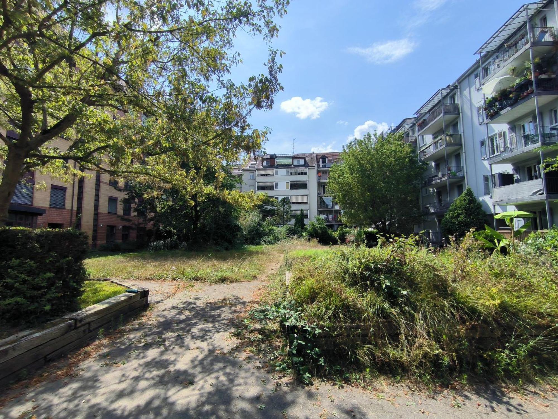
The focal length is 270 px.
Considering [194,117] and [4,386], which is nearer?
[4,386]

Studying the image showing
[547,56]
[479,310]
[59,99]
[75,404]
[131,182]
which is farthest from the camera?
[131,182]

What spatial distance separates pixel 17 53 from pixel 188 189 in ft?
18.2

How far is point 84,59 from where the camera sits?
6.99m

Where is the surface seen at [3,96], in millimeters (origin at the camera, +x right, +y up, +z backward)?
(-8106, 3320, -7961)

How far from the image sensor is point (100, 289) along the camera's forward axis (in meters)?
6.25

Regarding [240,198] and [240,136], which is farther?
[240,198]

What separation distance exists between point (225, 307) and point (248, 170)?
4929 centimetres

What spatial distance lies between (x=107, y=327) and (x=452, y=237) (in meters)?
7.11

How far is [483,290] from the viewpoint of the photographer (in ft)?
12.6

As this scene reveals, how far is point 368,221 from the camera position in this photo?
26.9 m

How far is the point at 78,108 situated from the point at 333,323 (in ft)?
21.2

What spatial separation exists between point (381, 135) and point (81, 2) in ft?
91.5

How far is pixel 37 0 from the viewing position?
5176 mm

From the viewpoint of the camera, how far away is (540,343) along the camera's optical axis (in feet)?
11.2

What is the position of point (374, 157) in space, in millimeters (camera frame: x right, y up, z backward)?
(9380, 5053, -26562)

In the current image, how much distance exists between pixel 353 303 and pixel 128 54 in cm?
746

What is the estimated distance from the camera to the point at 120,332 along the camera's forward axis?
4781 millimetres

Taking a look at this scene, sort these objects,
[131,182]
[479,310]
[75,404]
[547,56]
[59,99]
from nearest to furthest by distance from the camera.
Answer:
[75,404] < [479,310] < [59,99] < [547,56] < [131,182]

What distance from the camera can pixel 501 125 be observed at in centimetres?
1834

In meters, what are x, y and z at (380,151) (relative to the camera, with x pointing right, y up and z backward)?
(10.03, 5.74, -26.83)

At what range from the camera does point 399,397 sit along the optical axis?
9.59 feet
